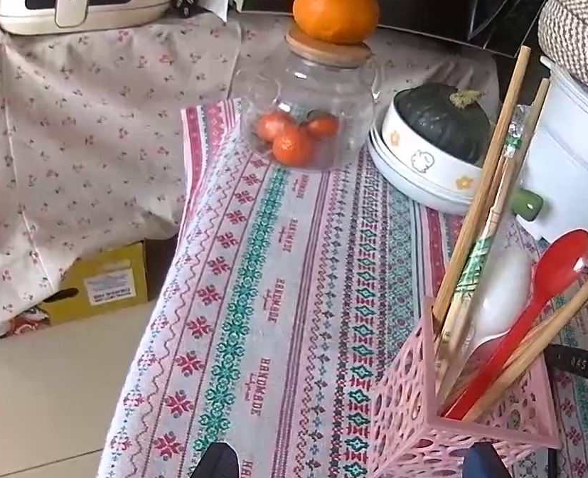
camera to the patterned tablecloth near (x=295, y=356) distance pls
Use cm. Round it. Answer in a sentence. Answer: The camera is separated from the patterned tablecloth near (x=295, y=356) by 29 cm.
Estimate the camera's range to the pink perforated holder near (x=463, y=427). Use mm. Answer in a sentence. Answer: Along the camera's viewing axis, the pink perforated holder near (x=463, y=427) is 171 mm out.
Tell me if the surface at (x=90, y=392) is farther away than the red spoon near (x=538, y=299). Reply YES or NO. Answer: YES
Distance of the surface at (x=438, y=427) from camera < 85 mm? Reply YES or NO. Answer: NO
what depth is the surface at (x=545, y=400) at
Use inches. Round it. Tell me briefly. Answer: The surface at (x=545, y=400) is at a depth of 7 in.
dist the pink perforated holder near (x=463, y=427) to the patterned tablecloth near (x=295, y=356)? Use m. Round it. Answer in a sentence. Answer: The distance from the pink perforated holder near (x=463, y=427) to the patterned tablecloth near (x=295, y=356) is 0.14 m.
